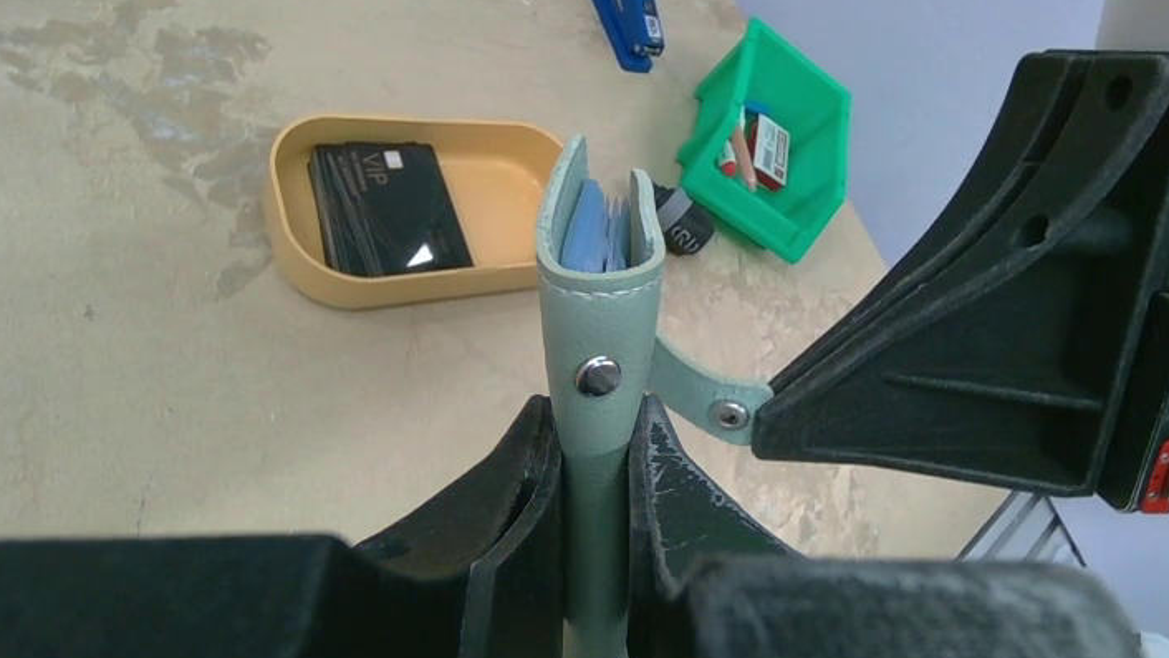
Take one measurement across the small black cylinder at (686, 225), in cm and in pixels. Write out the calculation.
True size ~ 4.9 cm
Opposite edges: (675, 190), (696, 252)
Apparent size = sqrt((696 - 675)**2 + (252 - 190)**2) = 65 px
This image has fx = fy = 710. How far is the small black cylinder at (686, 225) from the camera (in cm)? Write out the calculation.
Distance from the camera = focal length * true size / apparent size = 710 * 4.9 / 65 = 53.5 cm
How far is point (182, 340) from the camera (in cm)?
33.6
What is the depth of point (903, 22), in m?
0.68
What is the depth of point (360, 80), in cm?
45.4
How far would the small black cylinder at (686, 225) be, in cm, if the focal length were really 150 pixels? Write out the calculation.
Distance from the camera = focal length * true size / apparent size = 150 * 4.9 / 65 = 11.3 cm
